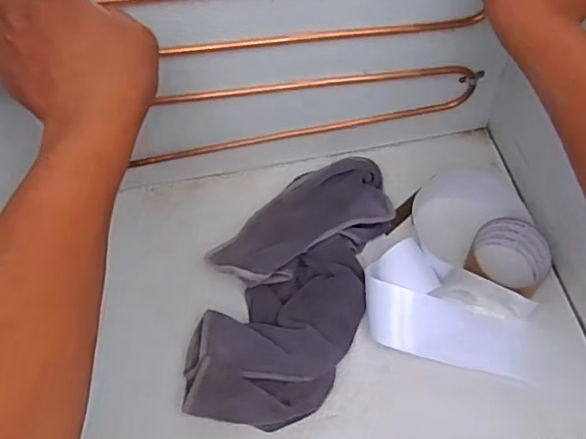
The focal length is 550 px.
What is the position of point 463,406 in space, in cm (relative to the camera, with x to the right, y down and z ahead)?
(16.6, 18.0, 52.5)

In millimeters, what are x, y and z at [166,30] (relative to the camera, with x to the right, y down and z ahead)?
(-112, -170, 495)

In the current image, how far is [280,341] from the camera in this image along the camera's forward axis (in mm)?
549

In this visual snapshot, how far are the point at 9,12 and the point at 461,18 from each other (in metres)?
0.384

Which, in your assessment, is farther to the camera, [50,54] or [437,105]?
[437,105]

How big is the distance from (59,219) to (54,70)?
0.409 ft

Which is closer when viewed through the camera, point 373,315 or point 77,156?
point 77,156

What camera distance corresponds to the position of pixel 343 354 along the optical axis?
21.62 inches

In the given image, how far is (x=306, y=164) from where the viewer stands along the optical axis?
0.694 meters

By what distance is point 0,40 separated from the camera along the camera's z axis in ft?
1.323

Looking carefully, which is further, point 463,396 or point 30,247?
point 463,396

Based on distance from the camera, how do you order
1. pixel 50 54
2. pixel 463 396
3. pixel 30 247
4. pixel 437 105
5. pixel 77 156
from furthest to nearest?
pixel 437 105, pixel 463 396, pixel 50 54, pixel 77 156, pixel 30 247

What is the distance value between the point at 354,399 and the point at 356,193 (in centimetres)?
21.0

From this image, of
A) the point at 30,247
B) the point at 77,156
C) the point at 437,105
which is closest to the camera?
the point at 30,247

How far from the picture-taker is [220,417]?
522mm

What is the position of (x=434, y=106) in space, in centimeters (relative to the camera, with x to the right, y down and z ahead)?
(17.5, -13.9, 65.0)

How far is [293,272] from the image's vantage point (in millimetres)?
566

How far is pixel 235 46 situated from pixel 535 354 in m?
0.436

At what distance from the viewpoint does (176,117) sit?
601 mm

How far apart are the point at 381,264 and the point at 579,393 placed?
9.16 inches

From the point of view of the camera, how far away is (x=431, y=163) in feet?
2.238

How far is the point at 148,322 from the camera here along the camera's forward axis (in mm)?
585

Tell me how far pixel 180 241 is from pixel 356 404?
0.267 metres
